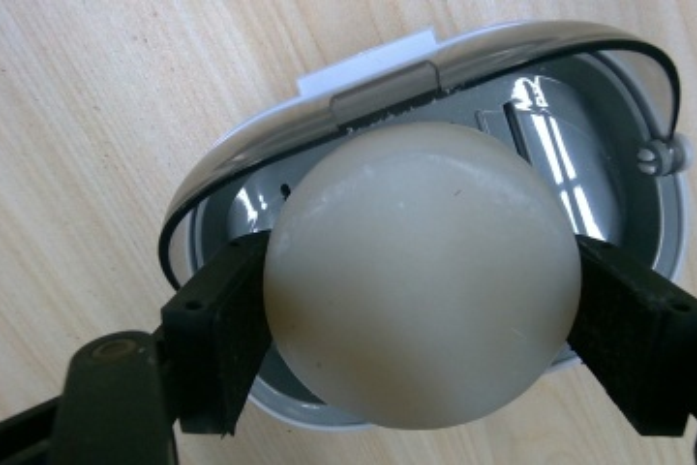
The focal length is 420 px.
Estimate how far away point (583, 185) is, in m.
0.131
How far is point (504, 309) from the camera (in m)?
0.079
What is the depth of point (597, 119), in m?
0.118
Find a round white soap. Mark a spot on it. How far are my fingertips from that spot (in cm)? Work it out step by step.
Where the fingertips would meet: pixel (412, 256), depth: about 11.2 cm
Round white soap: pixel (423, 256), depth: about 7.5 cm
Forward = object depth - fingertip depth = 7.5 - 11.2 = -3.7 cm
Right of the fingertips: about -0.1 cm
Down from the fingertips: about -0.2 cm
Distance = sqrt(forward^2 + right^2 + down^2) = sqrt((-3.7)^2 + (-0.1)^2 + (-0.2)^2) = 3.7 cm
